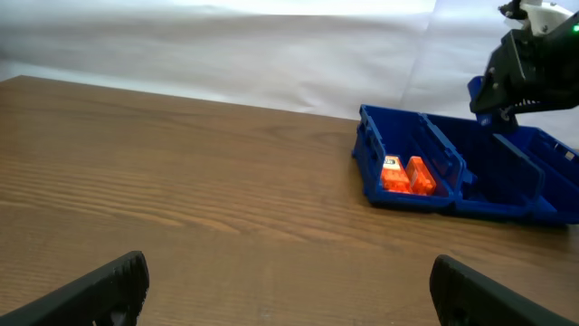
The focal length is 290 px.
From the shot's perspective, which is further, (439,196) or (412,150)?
(412,150)

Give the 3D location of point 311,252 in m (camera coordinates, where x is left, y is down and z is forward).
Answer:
(-0.030, 0.093, 0.310)

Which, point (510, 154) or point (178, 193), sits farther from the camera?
point (510, 154)

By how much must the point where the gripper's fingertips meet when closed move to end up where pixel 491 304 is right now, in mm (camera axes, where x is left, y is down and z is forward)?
(-47, -4, -31)

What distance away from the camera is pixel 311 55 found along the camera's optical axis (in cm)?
53.7

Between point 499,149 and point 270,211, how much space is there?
332 mm

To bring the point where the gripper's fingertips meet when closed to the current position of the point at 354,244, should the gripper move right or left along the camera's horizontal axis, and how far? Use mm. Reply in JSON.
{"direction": "right", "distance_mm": 79}

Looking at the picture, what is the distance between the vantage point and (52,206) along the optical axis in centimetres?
32.1

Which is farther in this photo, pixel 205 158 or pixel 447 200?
pixel 205 158

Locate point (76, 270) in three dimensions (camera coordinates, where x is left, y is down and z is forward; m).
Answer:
(0.187, 0.096, 0.263)

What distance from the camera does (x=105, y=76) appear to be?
58.8 cm

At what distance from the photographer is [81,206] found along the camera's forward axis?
32.6cm

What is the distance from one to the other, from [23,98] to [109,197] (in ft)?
1.167

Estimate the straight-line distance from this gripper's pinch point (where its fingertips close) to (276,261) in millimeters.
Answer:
210

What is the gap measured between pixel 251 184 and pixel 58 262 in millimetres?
217

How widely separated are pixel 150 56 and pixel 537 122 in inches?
30.49

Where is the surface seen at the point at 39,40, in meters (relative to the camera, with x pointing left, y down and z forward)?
(0.469, -0.237, 0.559)

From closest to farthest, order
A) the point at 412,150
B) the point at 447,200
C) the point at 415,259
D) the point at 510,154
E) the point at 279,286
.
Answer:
the point at 279,286 < the point at 415,259 < the point at 447,200 < the point at 510,154 < the point at 412,150

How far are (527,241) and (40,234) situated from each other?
1.803 ft

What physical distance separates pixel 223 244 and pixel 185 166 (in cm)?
15.1

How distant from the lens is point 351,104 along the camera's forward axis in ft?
1.907

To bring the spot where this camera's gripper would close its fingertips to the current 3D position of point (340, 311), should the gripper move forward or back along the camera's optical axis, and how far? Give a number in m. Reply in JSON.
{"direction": "forward", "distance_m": 0.163}

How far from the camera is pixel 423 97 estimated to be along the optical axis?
566 mm

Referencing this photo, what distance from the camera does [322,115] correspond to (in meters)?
0.599

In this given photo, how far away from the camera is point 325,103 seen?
0.584 meters

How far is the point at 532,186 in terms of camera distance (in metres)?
0.354

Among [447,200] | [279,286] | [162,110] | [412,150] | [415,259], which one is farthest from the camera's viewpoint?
[162,110]
